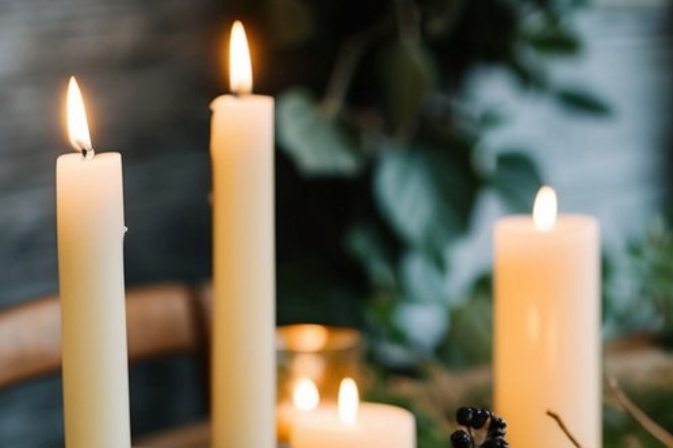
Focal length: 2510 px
Input: Does the white pillar candle located at (94, 348) lie beyond 180 centimeters of the camera? (yes/no)
Output: No.
Input: What distance is there between the white pillar candle located at (94, 348) and the gold votive glass holder located at (313, 366)? Answer in a sentence.
Output: The estimated distance from the gold votive glass holder located at (313, 366) to the white pillar candle located at (94, 348) is 40.4 centimeters.
Input: Find the distance between point (563, 439) and point (7, 53). Tell me briefly.
Output: Between point (563, 439) and point (7, 53), the distance is 83.6 centimeters.
Input: Based on this photo, what's the distance between point (561, 240) and point (248, 356)? Tell me briefly.
Output: The estimated distance from point (248, 356) to point (561, 240) is 18.0 centimeters.
Input: Compare the depth of the gold votive glass holder located at (313, 366) and point (7, 53); which is closer to the camera? Answer in a sentence.
Output: Out of the gold votive glass holder located at (313, 366) and point (7, 53), closest to the camera is the gold votive glass holder located at (313, 366).
